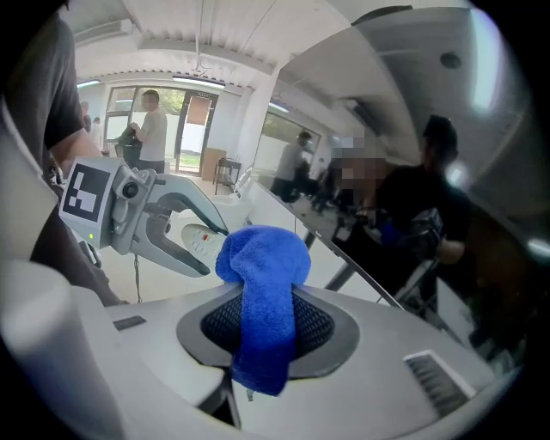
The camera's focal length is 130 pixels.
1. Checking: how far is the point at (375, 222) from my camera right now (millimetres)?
approximately 199 mm
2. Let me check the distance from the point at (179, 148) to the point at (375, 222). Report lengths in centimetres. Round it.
approximately 426 cm
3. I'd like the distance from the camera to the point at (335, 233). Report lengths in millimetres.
approximately 273 mm
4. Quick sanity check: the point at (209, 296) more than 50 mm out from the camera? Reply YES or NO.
YES
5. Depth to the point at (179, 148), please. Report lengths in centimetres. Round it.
approximately 284 cm
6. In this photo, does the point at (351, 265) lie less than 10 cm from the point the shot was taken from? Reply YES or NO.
NO
